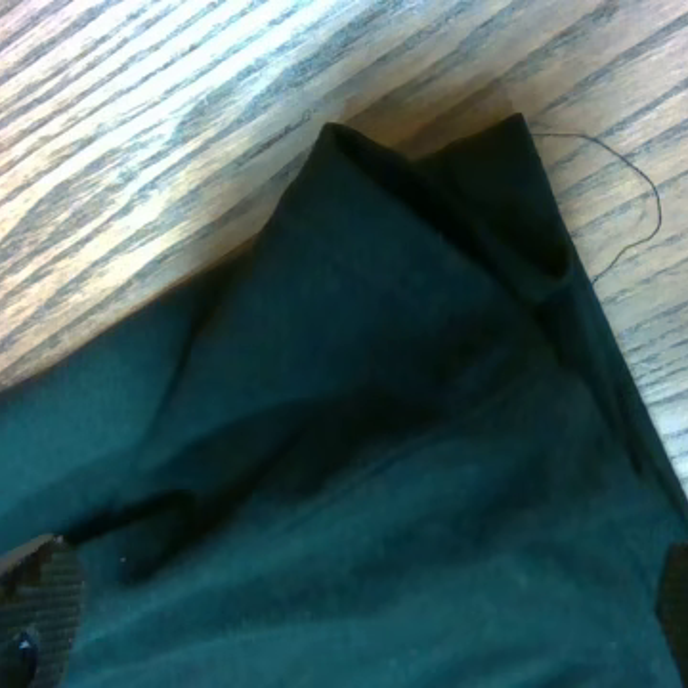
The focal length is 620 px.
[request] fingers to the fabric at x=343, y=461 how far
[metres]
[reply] 0.075
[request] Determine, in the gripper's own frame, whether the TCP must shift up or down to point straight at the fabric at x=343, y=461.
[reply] down
